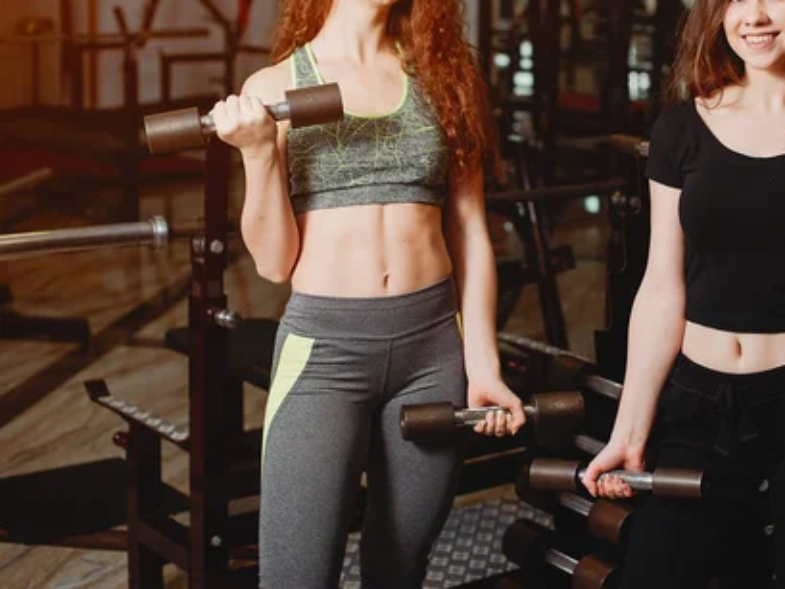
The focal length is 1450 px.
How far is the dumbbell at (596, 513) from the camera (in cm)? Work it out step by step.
Opposite edges: (524, 468), (627, 519)
Actual size ≈ 17.4 cm
Size in the image = √((627 - 524)² + (519 - 468)²) = 115 px
Distance from the camera = focal length × actual size / size in the image = 1450 × 17.4 / 115 = 219.4 cm
